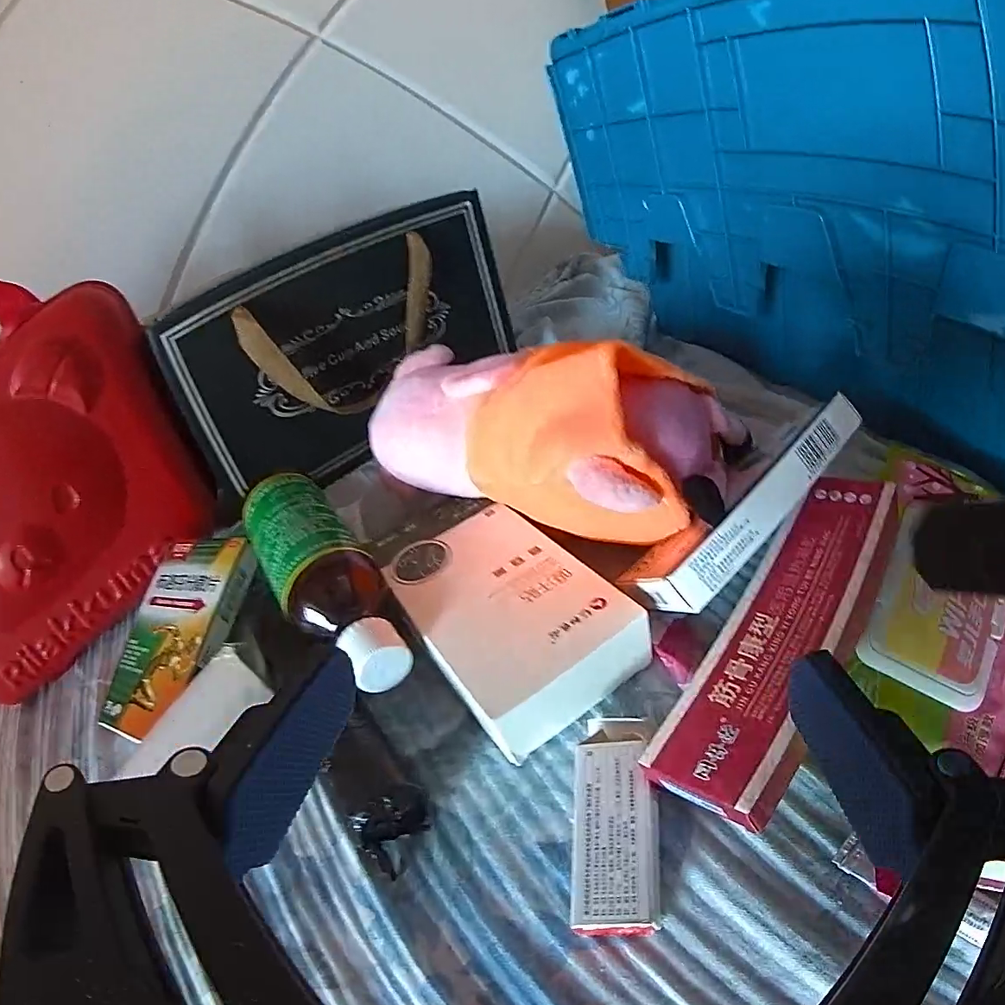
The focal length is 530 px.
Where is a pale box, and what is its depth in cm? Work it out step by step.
Pixel: (516, 616)
Edge pixels: (440, 667), (578, 560)
Size in pixels = sqrt((578 - 440)^2 + (667 - 560)^2) = 175 px
True size: about 7.5 cm
Depth = focal length * true size / size in pixels = 530 * 7.5 / 175 = 22.7 cm
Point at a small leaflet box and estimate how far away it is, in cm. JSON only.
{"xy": [614, 831], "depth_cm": 15.3}
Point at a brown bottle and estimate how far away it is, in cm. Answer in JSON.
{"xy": [308, 553], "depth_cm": 22.0}
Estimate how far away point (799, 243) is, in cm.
24.9
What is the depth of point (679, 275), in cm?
38.4
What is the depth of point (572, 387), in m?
0.189
